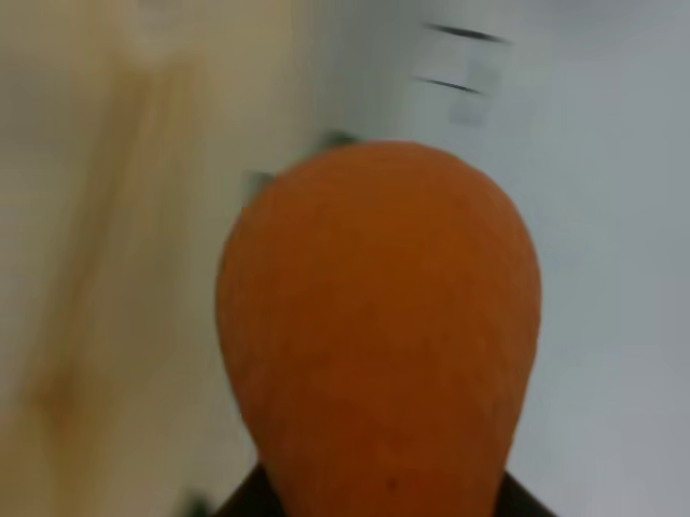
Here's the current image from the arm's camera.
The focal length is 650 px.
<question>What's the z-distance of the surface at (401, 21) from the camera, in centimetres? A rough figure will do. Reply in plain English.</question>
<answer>Looks like 37 cm.</answer>
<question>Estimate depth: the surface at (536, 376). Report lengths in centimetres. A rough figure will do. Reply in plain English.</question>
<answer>Roughly 33 cm.</answer>
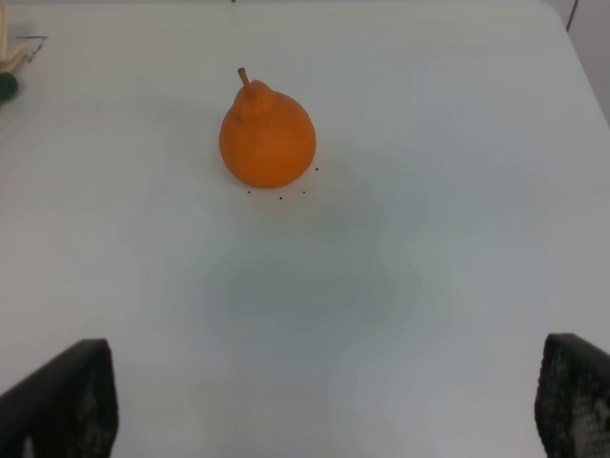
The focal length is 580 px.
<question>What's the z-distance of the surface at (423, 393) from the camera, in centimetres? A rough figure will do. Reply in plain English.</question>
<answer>Looks like 38 cm.</answer>
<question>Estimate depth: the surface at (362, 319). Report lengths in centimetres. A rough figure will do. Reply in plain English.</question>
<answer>Roughly 42 cm.</answer>
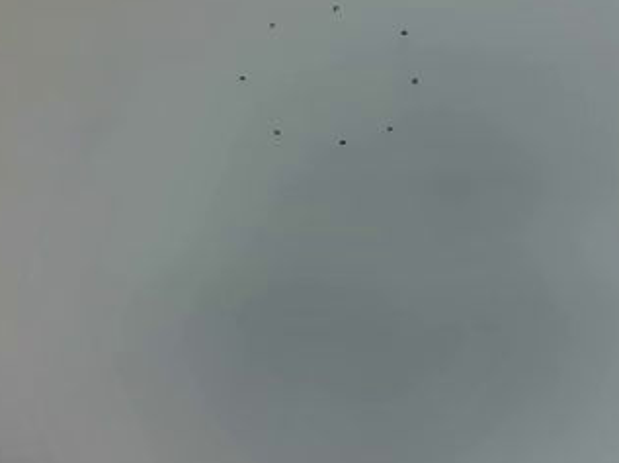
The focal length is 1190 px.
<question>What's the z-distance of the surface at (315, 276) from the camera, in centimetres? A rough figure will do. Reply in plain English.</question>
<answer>Looks like 45 cm.</answer>
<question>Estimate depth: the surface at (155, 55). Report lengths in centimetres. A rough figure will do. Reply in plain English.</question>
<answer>Roughly 54 cm.</answer>
